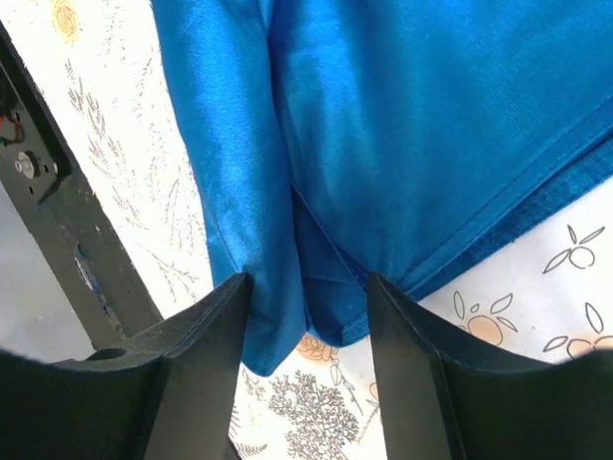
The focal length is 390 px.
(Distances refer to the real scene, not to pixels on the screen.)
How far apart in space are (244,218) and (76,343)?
0.317 meters

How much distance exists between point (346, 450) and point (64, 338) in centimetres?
30.9

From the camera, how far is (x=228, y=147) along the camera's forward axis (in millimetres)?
136

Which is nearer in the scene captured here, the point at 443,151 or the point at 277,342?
the point at 443,151

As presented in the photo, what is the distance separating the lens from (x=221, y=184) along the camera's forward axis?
0.140m

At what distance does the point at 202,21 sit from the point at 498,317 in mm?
143

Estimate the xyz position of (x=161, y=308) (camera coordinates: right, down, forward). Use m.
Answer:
(-0.096, 0.052, 0.259)

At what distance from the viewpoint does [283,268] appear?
0.479 ft

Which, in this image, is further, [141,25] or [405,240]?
[141,25]

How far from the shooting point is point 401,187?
0.451ft

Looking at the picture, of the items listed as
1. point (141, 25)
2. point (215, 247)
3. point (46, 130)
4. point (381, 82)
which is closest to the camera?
point (381, 82)

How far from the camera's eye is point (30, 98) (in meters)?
0.260

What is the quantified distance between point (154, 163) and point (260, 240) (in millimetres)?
106

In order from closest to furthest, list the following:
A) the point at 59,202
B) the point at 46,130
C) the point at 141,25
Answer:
the point at 141,25, the point at 46,130, the point at 59,202

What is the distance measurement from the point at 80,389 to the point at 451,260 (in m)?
0.119

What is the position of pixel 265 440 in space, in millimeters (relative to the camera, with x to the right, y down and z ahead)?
(-26, 132, 244)

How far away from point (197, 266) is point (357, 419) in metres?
0.117

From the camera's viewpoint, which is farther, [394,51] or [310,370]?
[310,370]

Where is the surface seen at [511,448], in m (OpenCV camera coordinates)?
(0.025, 0.027, 0.048)

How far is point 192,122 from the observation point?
139mm

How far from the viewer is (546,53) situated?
0.104m

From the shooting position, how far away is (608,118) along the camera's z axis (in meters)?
0.101

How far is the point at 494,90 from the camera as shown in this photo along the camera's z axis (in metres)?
0.113
